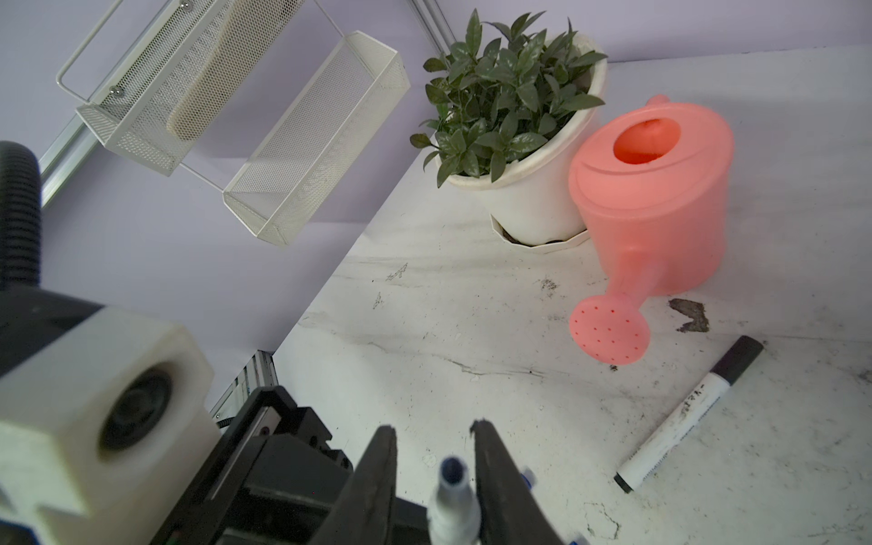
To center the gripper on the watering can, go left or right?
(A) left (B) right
(B)
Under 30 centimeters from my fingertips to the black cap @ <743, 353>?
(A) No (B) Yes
(B)
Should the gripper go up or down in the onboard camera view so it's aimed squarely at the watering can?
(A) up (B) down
(A)
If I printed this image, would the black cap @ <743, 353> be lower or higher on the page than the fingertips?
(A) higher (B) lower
(A)
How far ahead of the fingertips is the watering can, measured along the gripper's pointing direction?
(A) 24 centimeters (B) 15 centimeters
(B)
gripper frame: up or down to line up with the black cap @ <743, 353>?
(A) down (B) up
(A)
